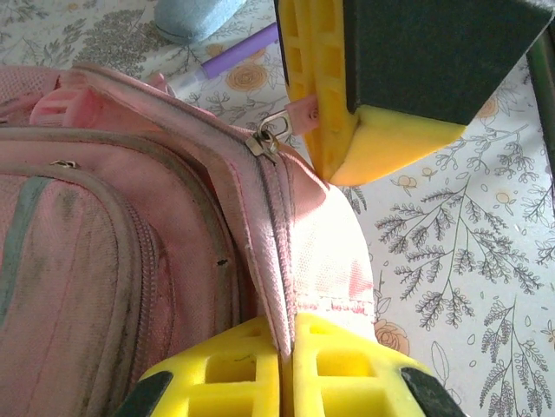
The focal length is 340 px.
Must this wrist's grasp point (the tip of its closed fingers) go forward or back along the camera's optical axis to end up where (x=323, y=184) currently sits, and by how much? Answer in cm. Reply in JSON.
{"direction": "forward", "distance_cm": 2.4}

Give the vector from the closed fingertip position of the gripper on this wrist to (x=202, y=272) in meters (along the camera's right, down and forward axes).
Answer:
(-0.028, -0.013, 0.019)

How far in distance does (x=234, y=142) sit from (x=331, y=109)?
0.028m

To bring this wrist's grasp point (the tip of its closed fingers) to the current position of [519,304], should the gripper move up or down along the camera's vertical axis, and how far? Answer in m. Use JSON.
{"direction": "down", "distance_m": 0.024}

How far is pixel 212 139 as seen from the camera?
0.095m

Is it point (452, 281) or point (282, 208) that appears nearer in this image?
point (282, 208)

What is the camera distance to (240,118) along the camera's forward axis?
0.963ft

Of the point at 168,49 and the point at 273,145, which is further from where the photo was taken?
the point at 168,49

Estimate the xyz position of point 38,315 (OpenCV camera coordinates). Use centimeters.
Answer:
(-8.2, 3.6, 11.3)

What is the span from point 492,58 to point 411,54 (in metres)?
0.023

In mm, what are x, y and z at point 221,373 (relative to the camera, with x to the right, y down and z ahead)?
(-13, 36, 73)

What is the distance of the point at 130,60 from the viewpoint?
343 millimetres

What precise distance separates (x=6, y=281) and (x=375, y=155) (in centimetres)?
12.9

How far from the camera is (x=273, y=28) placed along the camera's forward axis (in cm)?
34.3

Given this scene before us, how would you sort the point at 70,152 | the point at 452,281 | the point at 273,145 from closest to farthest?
the point at 273,145, the point at 70,152, the point at 452,281

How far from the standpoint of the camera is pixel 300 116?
0.332 feet

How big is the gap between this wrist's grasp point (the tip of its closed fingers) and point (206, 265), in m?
0.036

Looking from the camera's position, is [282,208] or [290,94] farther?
[290,94]

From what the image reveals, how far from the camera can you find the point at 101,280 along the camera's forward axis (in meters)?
0.111

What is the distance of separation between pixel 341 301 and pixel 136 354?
2.73 inches

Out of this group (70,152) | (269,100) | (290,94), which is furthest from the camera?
(269,100)

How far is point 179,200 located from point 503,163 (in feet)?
0.813

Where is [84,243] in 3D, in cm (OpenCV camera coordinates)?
(-6.8, 1.2, 11.6)

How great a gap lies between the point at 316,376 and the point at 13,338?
0.109 metres

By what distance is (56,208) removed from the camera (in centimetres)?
12.0

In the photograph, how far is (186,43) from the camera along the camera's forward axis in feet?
1.120

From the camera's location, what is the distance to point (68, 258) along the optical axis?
0.379ft
